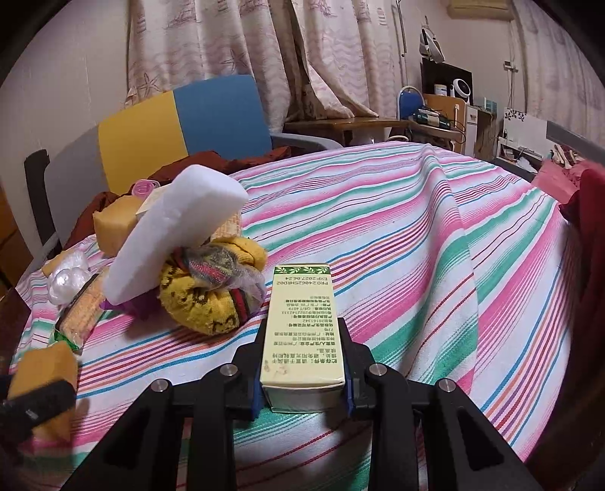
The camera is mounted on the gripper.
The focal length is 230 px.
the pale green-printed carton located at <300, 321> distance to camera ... 97 mm
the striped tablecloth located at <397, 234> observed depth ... 200 mm
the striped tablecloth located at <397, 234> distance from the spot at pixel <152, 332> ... 217 mm
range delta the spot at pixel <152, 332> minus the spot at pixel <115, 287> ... 36 mm
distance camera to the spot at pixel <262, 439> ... 82 mm
